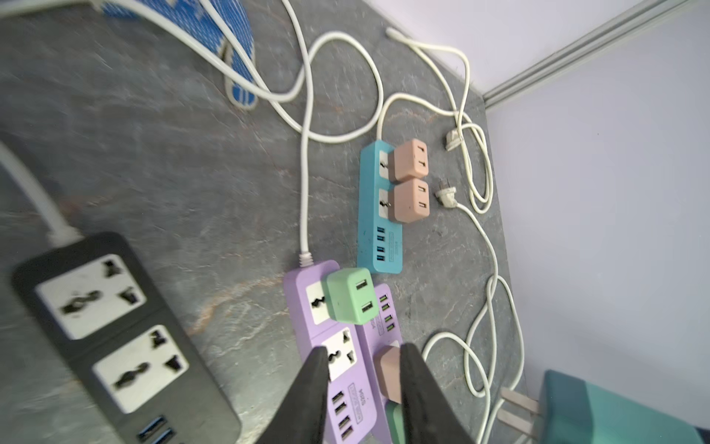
If the purple power strip near (316,329) and the black plastic power strip near (134,359) were towed in a line straight toward the camera, would the black plastic power strip near (134,359) be in front?
yes
If air were blown at the black plastic power strip near (134,359) from the photo's middle outward, which way would the black plastic power strip near (134,359) be pushed, left or right?
left
Which statement about distance from the camera is true: the teal cube plug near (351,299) is nearer or the blue power strip near (378,232) is nearer?
the teal cube plug is nearer
If the black plastic power strip near (134,359) is pushed straight away from the teal cube plug, which way does the black plastic power strip near (134,359) slide in the image, left or right?
left
If this scene were split into depth-ordered layers for compositing, would the layer for the blue power strip near (378,232) sit above the layer for the black plastic power strip near (134,359)?
no
